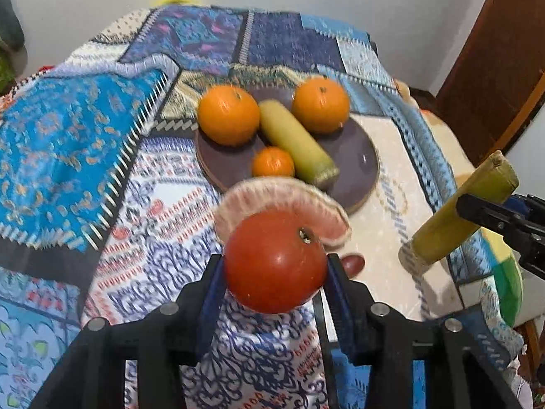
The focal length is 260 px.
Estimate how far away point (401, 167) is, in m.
0.30
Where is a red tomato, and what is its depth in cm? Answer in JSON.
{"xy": [275, 259], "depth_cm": 9.5}
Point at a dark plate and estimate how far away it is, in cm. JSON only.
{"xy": [354, 159], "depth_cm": 27.2}
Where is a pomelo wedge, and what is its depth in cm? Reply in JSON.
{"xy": [282, 201], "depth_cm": 18.2}
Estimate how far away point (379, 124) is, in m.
0.35
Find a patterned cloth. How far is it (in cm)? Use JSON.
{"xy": [67, 144], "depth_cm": 18.7}
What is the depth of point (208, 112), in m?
0.22
